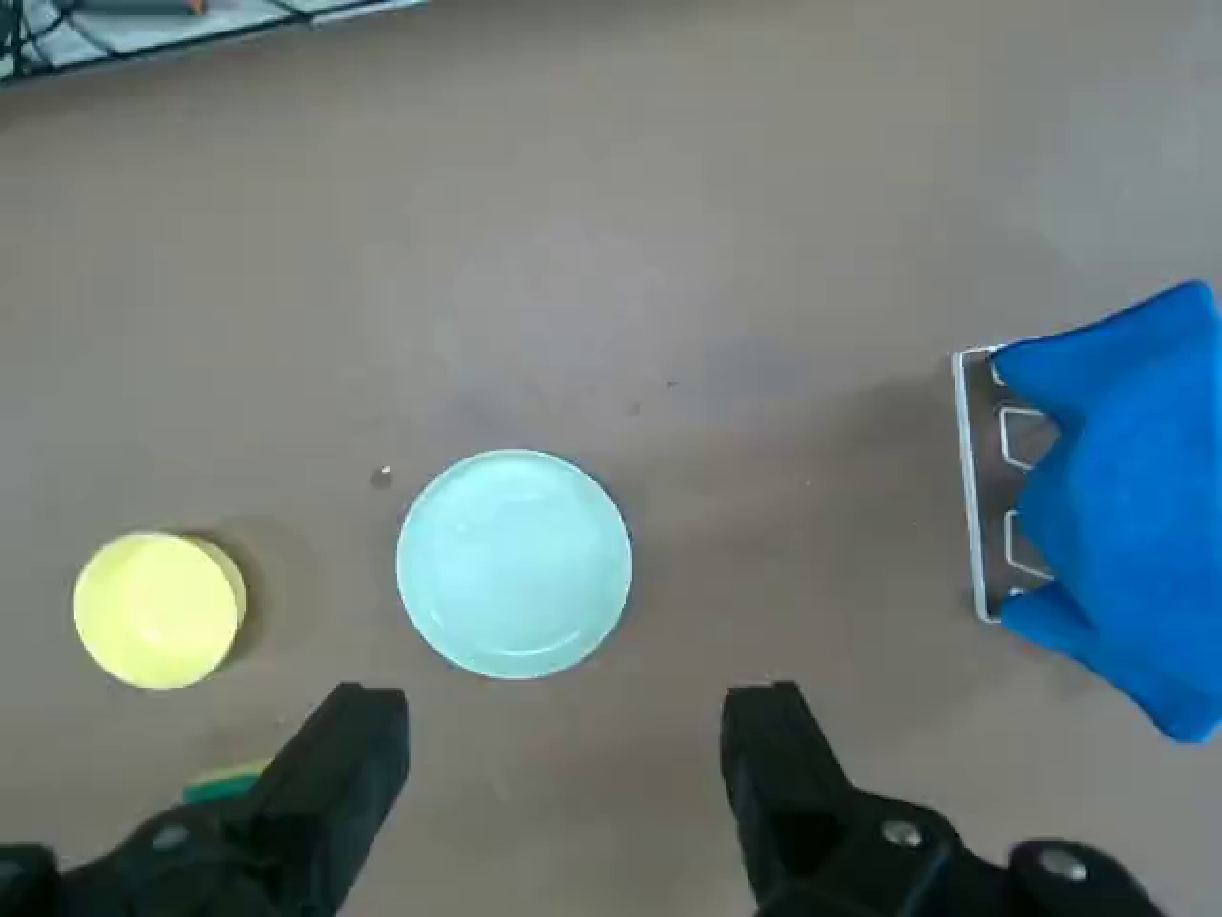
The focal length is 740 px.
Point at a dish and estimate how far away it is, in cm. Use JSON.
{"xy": [159, 608], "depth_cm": 58.3}
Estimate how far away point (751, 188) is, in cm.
57.4
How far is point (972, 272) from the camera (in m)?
0.588
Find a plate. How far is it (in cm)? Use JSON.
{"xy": [512, 562], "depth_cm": 59.5}
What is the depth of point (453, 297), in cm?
57.4
